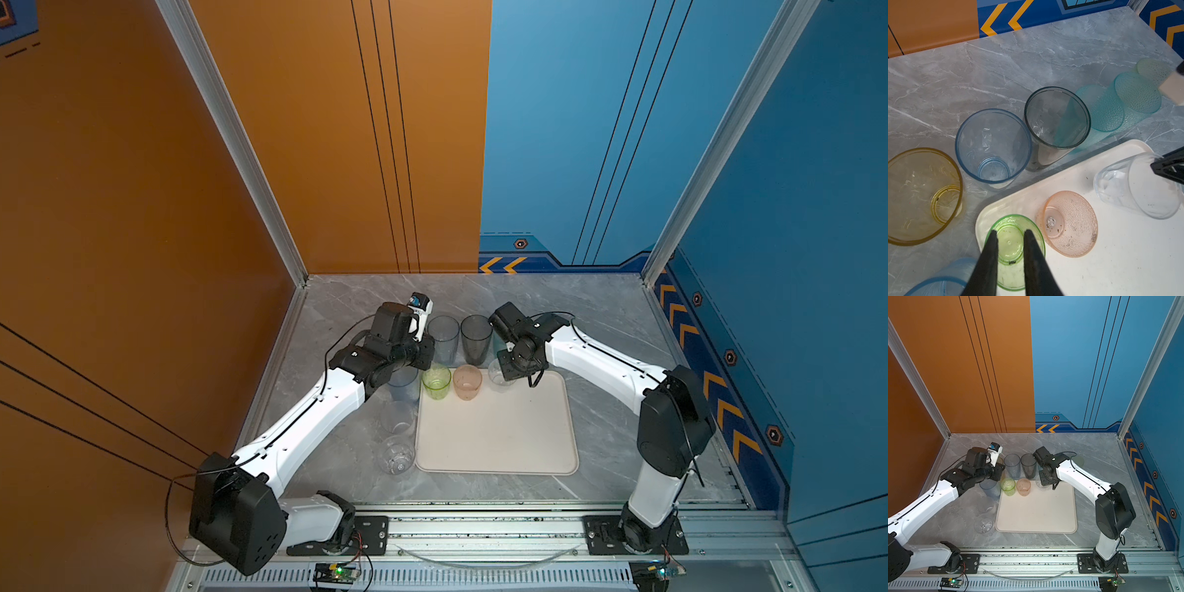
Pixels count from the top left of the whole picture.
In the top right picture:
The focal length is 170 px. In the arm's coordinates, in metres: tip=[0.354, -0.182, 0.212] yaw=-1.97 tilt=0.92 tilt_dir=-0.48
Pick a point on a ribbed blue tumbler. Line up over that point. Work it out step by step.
Ribbed blue tumbler: at (945, 279)
Spot straight below the gripper: (997, 233)
Error right in the picture ≈ -0.046 m
Error up in the picture ≈ -0.027 m
Picture right, in the arm's axes = (cos(yaw), sin(yaw)) = (cos(-1.97), sin(-1.97)) = (-0.389, -0.921)
Picture up, in the arm's axes = (-sin(yaw), cos(yaw)) = (0.921, -0.389)
Move = error right · picture right + error up · picture up = -0.046 · (-0.389, -0.921) + (-0.027) · (0.921, -0.389) = (-0.007, 0.053) m
New position = tip + move = (0.354, -0.182) + (-0.007, 0.053) = (0.347, -0.129) m
Distance to move = √((-0.007)² + 0.053²) = 0.053 m
Already lined up (within 0.02 m)? 0.053 ≥ 0.02, so no
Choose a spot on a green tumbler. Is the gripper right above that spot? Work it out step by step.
Green tumbler: at (1010, 248)
Spot straight below the gripper: (997, 233)
Error right in the picture ≈ 0.020 m
Error up in the picture ≈ -0.020 m
Picture right, in the arm's axes = (cos(yaw), sin(yaw)) = (cos(-1.97), sin(-1.97)) = (-0.389, -0.921)
Picture up, in the arm's axes = (-sin(yaw), cos(yaw)) = (0.921, -0.389)
Move = error right · picture right + error up · picture up = 0.020 · (-0.389, -0.921) + (-0.020) · (0.921, -0.389) = (-0.026, -0.011) m
New position = tip + move = (0.354, -0.182) + (-0.026, -0.011) = (0.328, -0.193) m
Distance to move = √((-0.026)² + (-0.011)²) = 0.028 m
Lined up (within 0.02 m)? 0.028 ≥ 0.02, so no
